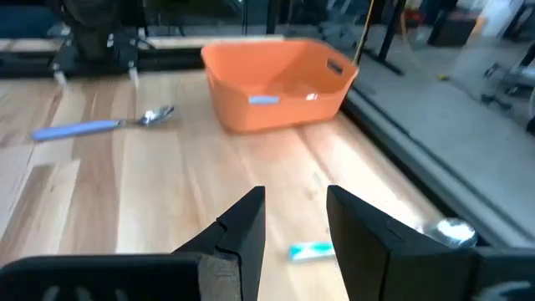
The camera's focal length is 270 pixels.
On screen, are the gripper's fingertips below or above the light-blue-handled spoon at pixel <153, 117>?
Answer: Below.
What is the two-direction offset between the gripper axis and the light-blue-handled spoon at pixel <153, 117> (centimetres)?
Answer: 17.0 left and 2.9 down
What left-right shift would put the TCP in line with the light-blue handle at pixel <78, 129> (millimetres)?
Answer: 253 left
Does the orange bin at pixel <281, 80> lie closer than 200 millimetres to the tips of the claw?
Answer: No.
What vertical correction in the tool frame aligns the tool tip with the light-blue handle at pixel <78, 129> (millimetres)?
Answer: 36 down
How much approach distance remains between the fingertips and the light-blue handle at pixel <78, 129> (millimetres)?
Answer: 227
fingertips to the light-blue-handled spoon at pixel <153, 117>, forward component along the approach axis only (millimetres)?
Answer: 257
